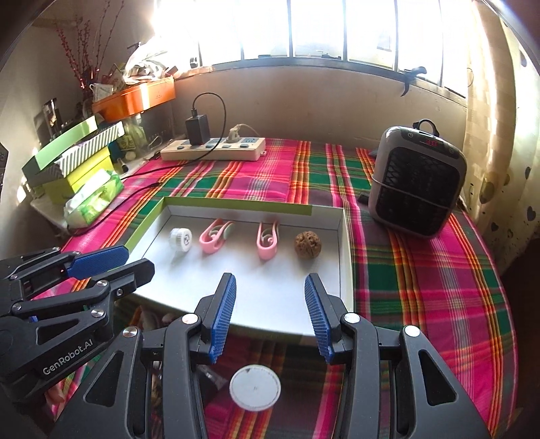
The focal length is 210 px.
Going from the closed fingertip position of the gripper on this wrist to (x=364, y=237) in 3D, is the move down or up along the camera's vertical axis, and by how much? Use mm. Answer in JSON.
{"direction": "up", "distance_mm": 23}

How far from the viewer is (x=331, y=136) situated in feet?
1.68

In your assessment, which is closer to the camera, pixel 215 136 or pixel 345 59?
pixel 345 59

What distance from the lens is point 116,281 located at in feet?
0.33

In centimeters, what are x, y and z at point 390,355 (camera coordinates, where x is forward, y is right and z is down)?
(6.1, 4.9, 5.2)

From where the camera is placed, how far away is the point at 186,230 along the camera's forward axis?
22.8cm

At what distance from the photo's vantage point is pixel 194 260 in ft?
0.74

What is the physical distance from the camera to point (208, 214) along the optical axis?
27.0cm

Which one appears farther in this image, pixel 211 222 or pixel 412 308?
pixel 211 222

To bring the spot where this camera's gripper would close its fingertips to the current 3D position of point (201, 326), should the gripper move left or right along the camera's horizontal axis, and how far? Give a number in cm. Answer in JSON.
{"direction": "left", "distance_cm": 2.8}

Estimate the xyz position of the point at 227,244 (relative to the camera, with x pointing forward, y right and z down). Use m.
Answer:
(0.241, -0.048, 0.021)

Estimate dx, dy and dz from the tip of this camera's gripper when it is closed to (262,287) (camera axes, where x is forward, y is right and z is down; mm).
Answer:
(69, -7, 24)

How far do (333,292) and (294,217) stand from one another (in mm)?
99

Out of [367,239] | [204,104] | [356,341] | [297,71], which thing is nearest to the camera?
[356,341]

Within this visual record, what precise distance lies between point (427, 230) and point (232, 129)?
16.45 inches

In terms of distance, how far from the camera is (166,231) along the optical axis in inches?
10.29

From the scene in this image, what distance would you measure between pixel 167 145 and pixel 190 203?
1.337ft

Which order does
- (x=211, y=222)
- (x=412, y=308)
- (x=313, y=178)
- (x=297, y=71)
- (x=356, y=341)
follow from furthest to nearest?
(x=297, y=71), (x=313, y=178), (x=211, y=222), (x=412, y=308), (x=356, y=341)

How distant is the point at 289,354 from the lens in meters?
0.15

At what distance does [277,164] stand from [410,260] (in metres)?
0.29

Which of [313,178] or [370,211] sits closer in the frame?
[370,211]

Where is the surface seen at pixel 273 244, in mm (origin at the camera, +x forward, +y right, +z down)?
(215, 5, 18)

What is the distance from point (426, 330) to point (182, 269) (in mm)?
270

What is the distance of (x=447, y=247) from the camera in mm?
215

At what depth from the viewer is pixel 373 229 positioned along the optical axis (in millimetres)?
249

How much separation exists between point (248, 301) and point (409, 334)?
150 millimetres

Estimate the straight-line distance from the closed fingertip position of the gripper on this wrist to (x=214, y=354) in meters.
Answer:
0.07
